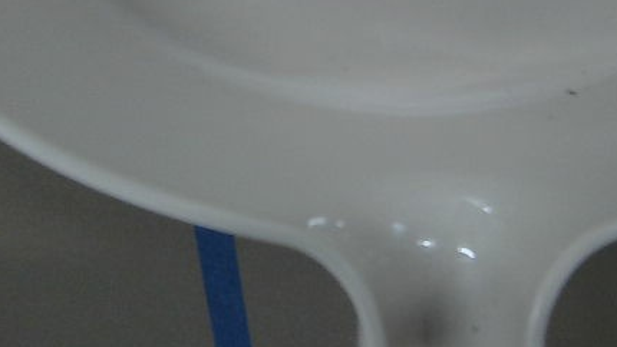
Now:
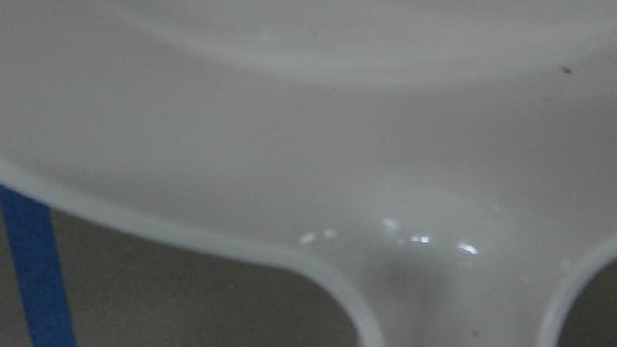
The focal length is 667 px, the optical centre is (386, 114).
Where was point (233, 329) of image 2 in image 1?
hidden
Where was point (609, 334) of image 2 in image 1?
out of view
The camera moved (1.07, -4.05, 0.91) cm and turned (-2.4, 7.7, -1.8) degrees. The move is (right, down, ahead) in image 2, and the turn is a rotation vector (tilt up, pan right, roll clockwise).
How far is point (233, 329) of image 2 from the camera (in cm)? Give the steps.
Same point in image 1: hidden, so can't triangulate
Depth ≈ 17.4 cm
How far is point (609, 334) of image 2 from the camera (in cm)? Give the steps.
Same point in image 1: out of view, so can't triangulate
Depth ≈ 19.6 cm
